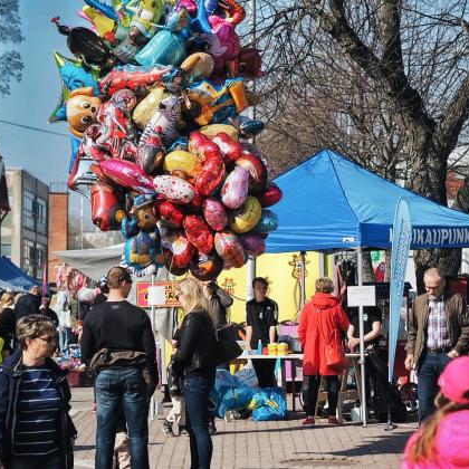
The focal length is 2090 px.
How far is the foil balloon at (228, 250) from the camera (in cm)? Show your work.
Endpoints: (220, 232), (239, 267)
Real size: about 32.0 cm
Size in the image = sqrt((239 - 220)^2 + (267 - 232)^2) = 40 px
Depth = focal length * real size / size in the image = 2090 * 32.0 / 40 = 1672.0 cm
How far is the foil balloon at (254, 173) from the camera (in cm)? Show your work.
Endpoints: (243, 153), (262, 191)
Real size: about 33.7 cm
Size in the image = sqrt((262 - 243)^2 + (191 - 153)^2) = 42 px
Depth = focal length * real size / size in the image = 2090 * 33.7 / 42 = 1677.0 cm
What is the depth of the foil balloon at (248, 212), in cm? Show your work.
Endpoints: (259, 200), (231, 230)
Real size: about 32.6 cm
Size in the image = sqrt((259 - 231)^2 + (230 - 200)^2) = 41 px
Depth = focal length * real size / size in the image = 2090 * 32.6 / 41 = 1661.8 cm
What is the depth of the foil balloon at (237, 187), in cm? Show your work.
Endpoints: (242, 166), (229, 208)
Real size: about 34.2 cm
Size in the image = sqrt((242 - 229)^2 + (208 - 166)^2) = 44 px
Depth = focal length * real size / size in the image = 2090 * 34.2 / 44 = 1624.5 cm
